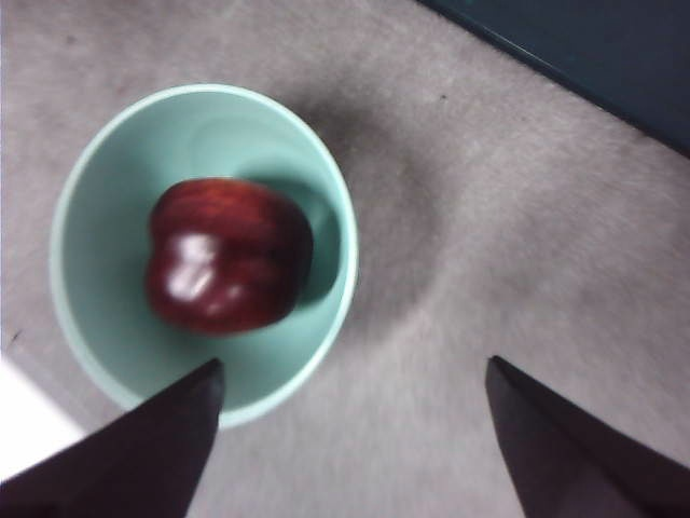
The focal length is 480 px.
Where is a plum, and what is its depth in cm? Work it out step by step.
Position in the image: (229, 256)
Opposite edges: (152, 252), (310, 262)
Size in pixels = √((310 − 152)² + (262 − 252)²) = 158 px
True size ≈ 5.9 cm
Depth = focal length × true size / size in pixels = 480 × 5.9 / 158 = 17.9 cm
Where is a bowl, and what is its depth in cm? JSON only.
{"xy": [120, 162], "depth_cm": 19.6}
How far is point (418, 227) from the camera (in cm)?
21.0
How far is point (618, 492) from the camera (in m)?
0.070
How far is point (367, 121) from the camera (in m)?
0.217
